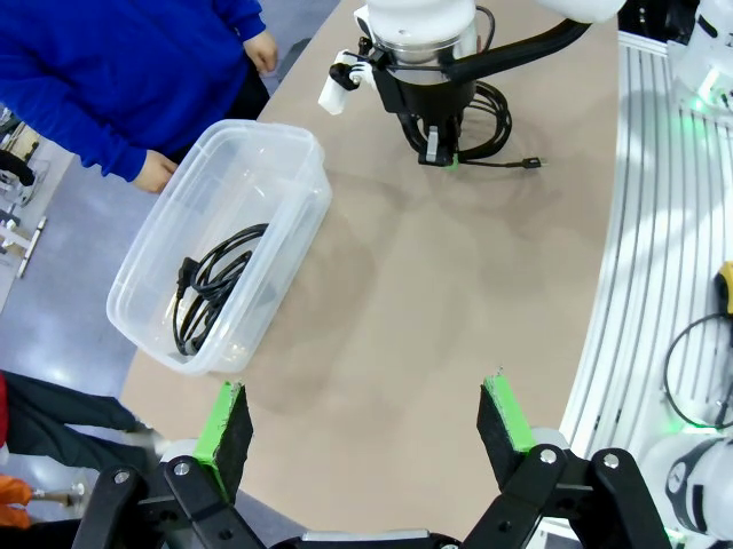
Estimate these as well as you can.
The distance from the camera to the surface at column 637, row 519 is 6.9 centimeters.
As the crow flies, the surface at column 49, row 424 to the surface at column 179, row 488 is 150.7 centimeters.
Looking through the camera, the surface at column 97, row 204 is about 222.2 centimeters away.
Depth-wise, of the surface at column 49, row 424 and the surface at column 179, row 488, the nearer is the surface at column 179, row 488.
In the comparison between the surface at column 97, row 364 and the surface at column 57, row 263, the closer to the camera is the surface at column 97, row 364.
